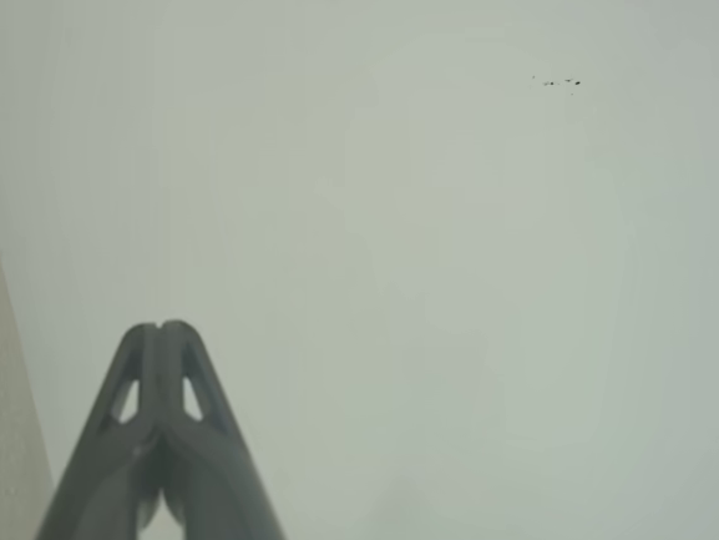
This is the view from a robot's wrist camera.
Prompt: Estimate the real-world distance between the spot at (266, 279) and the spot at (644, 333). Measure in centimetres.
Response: Approximately 47.2 centimetres.

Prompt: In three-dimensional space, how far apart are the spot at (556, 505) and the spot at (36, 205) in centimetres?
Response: About 87.5 centimetres.

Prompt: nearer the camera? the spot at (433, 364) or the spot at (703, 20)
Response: The spot at (703, 20) is the nearer one.

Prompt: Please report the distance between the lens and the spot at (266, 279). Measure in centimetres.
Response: Depth: 71.1 centimetres.

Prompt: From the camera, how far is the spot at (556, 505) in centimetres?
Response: It's 102.5 centimetres away.

